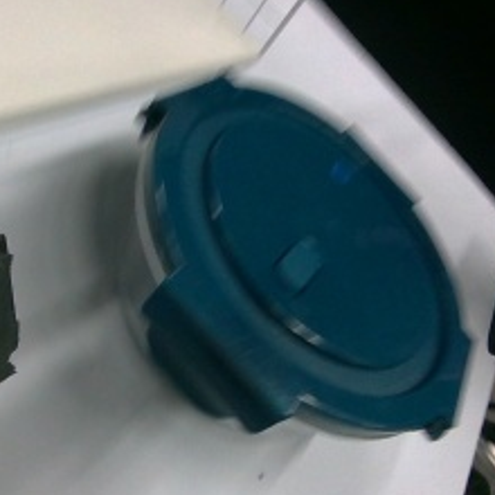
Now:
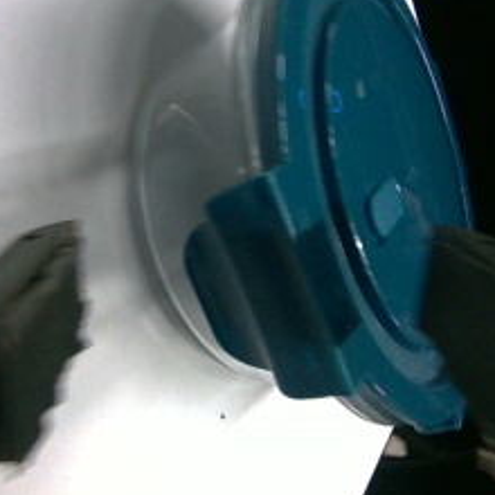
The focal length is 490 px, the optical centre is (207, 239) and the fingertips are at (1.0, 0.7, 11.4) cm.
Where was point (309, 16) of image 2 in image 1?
[189, 158]
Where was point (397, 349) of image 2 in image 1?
[350, 375]
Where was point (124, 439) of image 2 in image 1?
out of view
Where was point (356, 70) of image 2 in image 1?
[246, 176]
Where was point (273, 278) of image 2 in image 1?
[202, 345]
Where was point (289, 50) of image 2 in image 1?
[169, 189]
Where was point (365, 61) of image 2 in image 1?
[254, 166]
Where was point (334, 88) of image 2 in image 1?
[223, 199]
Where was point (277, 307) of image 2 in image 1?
[214, 364]
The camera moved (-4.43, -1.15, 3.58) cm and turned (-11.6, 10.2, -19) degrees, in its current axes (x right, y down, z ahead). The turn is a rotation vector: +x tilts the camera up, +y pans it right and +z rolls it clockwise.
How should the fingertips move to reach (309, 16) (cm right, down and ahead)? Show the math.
Same point in image 1: (189, 158)
Lens distortion: small
Without the rotation = (189, 158) rotated by (11.6, -10.2, 19) degrees = (145, 34)
Disparity in x = 145 - 309 = -164 px
Pixels from centre = 145 - 207 = -62 px
Depth = (focal length * move right - pixels from centre * move ahead) / disparity = (490 * (-4.43) - (-62) * 3.58) / (-164) = (-2170.7 - (-221.96)) / (-164) = -1948.74 / (-164) = 11.9 cm
Right of the camera = (x - centre x) * depth / focal length = (309 - 207) * 11.9 / 490 = 2.5 cm
Down from the camera = (y - centre y) * depth / focal length = (16 - 239) * 11.9 / 490 = -5.4 cm
From the fingertips = (right, down, depth) - fingertips = (2.5, -5.4, 11.9) - (1.0, 0.7, 11.4) = (1.5, -6.1, 0.5) cm
Between the fingers? no
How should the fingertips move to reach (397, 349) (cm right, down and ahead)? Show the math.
Same point in image 1: (350, 375)
Lens distortion: small
Without the rotation = (350, 375) rotated by (11.6, -10.2, 19) degrees = (224, 294)
Disparity in x = 224 - 397 = -173 px
Pixels from centre = 224 - 207 = 17 px
Depth = (focal length * move right - pixels from centre * move ahead) / disparity = (490 * (-4.43) - 17 * 3.58) / (-173) = (-2170.7 - 60.86) / (-173) = -2231.56 / (-173) = 12.9 cm
Right of the camera = (x - centre x) * depth / focal length = (397 - 207) * 12.9 / 490 = 5.0 cm
Down from the camera = (y - centre y) * depth / focal length = (349 - 239) * 12.9 / 490 = 2.9 cm
From the fingertips = (right, down, depth) - fingertips = (5.0, 2.9, 12.9) - (1.0, 0.7, 11.4) = (4.0, 2.2, 1.5) cm
Between the fingers? no
